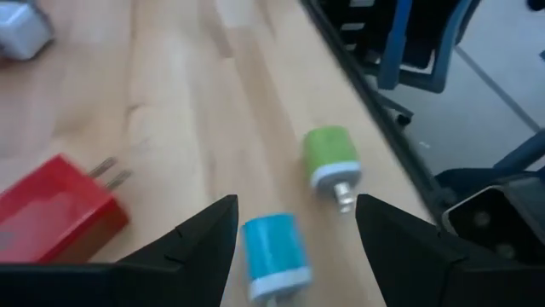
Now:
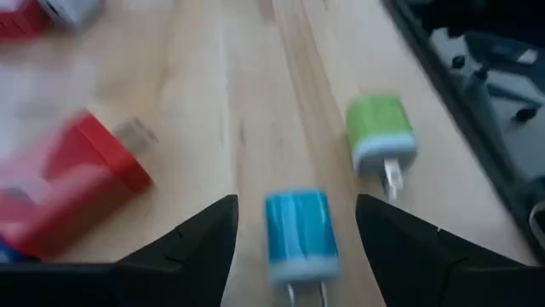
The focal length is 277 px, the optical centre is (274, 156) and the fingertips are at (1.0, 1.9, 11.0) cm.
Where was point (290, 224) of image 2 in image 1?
[267, 244]
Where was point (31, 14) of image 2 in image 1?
out of view
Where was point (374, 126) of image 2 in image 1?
[328, 154]
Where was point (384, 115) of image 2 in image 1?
[336, 144]
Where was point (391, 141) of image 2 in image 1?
[342, 166]
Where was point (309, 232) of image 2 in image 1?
[284, 249]
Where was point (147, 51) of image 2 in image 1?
[107, 86]
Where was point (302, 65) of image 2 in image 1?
[260, 97]
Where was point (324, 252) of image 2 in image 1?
[298, 266]
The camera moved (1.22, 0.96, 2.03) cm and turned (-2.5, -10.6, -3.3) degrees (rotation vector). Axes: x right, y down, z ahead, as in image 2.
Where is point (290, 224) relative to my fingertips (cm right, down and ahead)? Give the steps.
Same point in image 1: (267, 244)
Lens distortion: small
With the camera's turn undone = (267, 244) rotated by (2.5, 10.6, 3.3) degrees = (314, 233)
Parallax in x = 314 - 290 = 24 px
Pixels from centre = 314 - 274 = 40 px
Depth = (focal length × move right - pixels from centre × move ahead) / parallax = (277 × 1.22 - 40 × 2.03) / 24 = (337.94 - 81.2) / 24 = 256.74 / 24 = 10.7 cm
Right of the camera = (x - centre x) × depth / focal length = (290 - 274) × 10.7 / 277 = 0.6 cm
Down from the camera = (y - centre y) × depth / focal length = (224 - 156) × 10.7 / 277 = 2.6 cm
From the fingertips = (right, down, depth) - fingertips = (0.6, 2.6, 10.7) - (1.0, 1.9, 11.0) = (-0.4, 0.7, -0.3) cm
Would closing now pinch that exact spot? yes
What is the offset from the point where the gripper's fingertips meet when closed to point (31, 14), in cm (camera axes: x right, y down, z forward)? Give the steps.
Same point in image 1: out of view, so can't triangulate
Depth by eye ≈ 20.0 cm
Right of the camera ≈ -17.8 cm
Down from the camera ≈ -10.4 cm
From the fingertips = (right, down, depth) - fingertips = (-17.8, -10.4, 20.0) - (1.0, 1.9, 11.0) = (-18.8, -12.3, 9.0) cm
Would closing now pinch that exact spot? no
